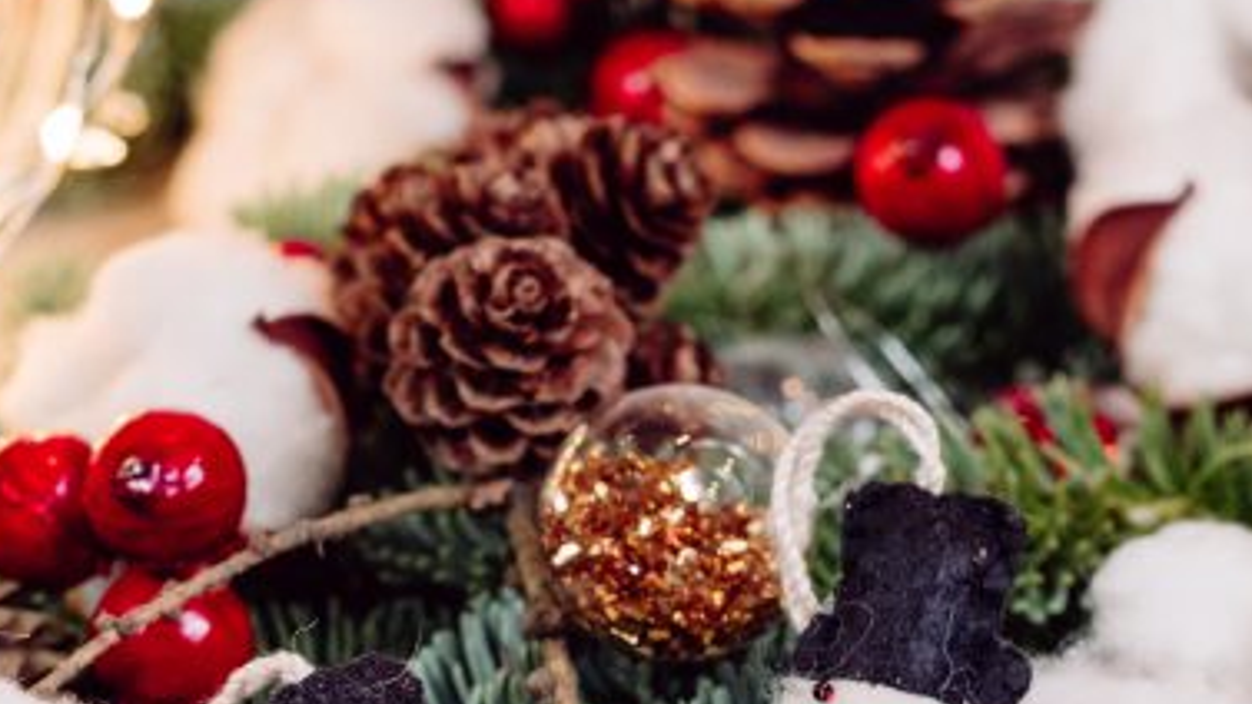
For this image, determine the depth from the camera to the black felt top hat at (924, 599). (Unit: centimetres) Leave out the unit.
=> 67.0
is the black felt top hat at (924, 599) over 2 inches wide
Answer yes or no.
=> No
